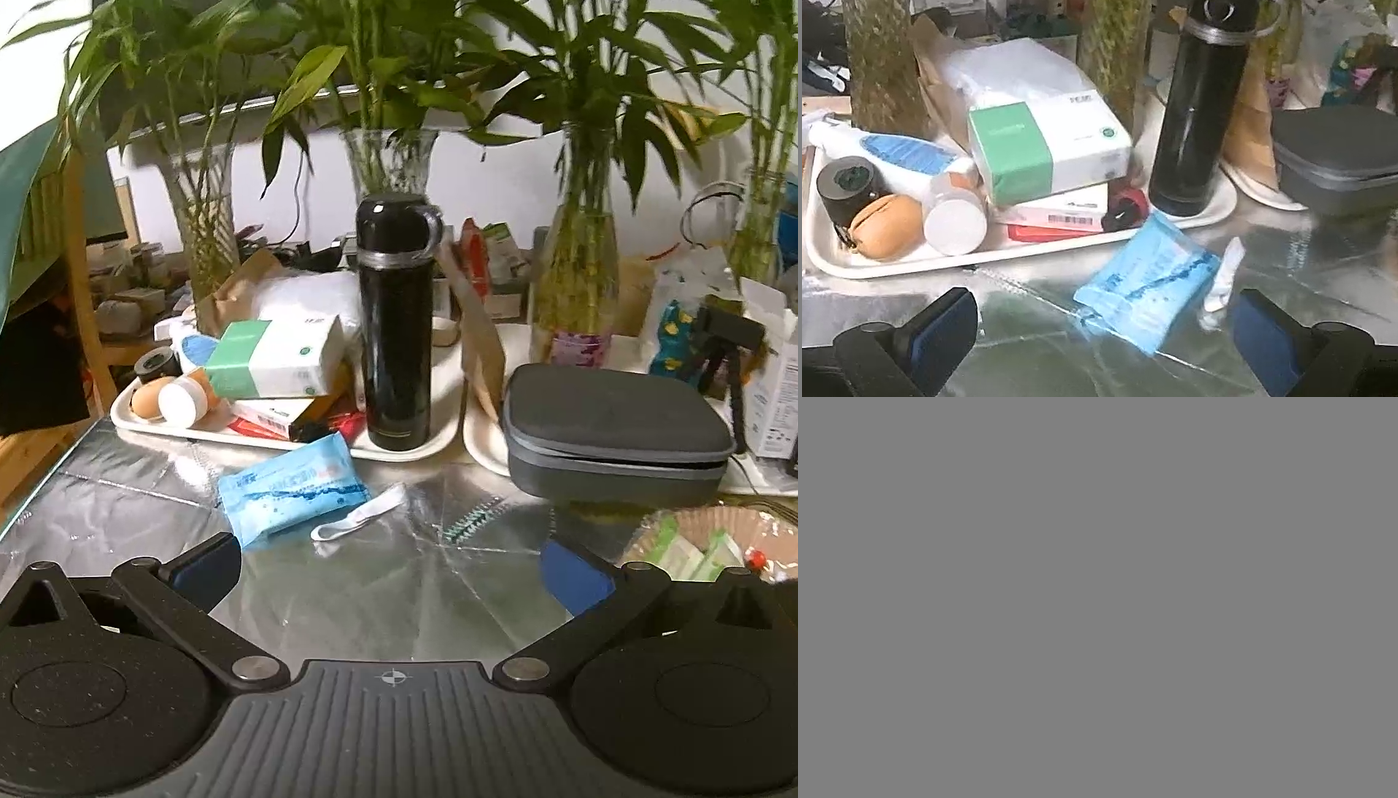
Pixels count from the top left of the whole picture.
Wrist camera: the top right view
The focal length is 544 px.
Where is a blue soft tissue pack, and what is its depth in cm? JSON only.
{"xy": [1147, 283], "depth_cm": 44.0}
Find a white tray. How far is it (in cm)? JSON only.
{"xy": [1030, 250], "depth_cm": 46.1}
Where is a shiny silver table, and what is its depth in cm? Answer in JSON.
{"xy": [1037, 367], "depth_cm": 38.4}
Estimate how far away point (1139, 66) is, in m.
0.598
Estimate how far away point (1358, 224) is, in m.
0.569
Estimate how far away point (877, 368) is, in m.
0.083
